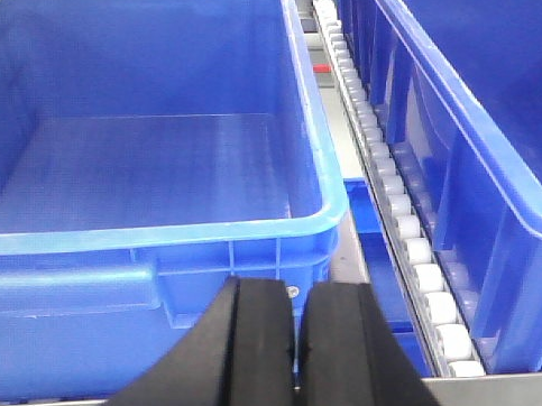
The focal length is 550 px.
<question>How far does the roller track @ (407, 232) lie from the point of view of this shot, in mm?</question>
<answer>563 mm</answer>
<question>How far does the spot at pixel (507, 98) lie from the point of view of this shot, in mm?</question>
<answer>768 mm</answer>
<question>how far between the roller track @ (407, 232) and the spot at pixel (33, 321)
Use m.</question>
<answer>0.363 m</answer>
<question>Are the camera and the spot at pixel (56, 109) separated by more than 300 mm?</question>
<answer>Yes</answer>
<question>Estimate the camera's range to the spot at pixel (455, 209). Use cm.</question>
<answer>47.4 cm</answer>
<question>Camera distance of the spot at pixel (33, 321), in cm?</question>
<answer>33.6 cm</answer>
